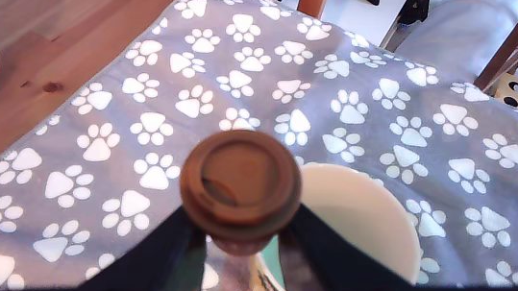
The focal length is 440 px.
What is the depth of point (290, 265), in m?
0.11
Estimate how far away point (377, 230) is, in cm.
23.9
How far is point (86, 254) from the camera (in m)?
0.28
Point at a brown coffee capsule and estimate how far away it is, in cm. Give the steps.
Location: (241, 185)
Opposite edges: (198, 144), (283, 228)
Apparent span = sqrt((283 - 198)^2 + (228 - 144)^2) = 120 px
Physical span: about 2.7 cm
Depth = focal length * physical span / apparent span = 440 * 2.7 / 120 = 9.9 cm
